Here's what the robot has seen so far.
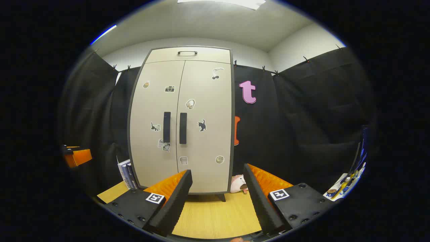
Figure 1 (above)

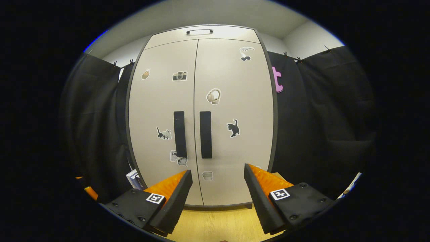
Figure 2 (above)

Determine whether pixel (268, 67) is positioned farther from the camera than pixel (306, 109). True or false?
False.
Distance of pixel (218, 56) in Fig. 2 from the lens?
30.6 cm.
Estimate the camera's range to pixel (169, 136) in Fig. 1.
44.0 cm.
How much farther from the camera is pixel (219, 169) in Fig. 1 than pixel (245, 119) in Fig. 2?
18.6 cm.
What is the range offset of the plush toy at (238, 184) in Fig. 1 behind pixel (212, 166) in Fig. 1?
19.9 cm.
